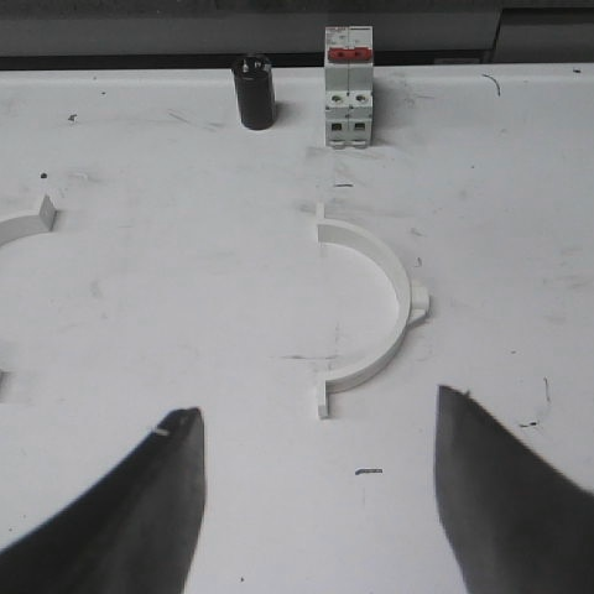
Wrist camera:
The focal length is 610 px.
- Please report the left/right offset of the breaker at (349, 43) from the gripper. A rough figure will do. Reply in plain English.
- Maybe 2 cm to the right.
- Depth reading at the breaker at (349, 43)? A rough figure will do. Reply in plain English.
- I'd say 44 cm.
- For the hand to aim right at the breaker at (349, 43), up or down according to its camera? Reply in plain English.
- Up, in the image.
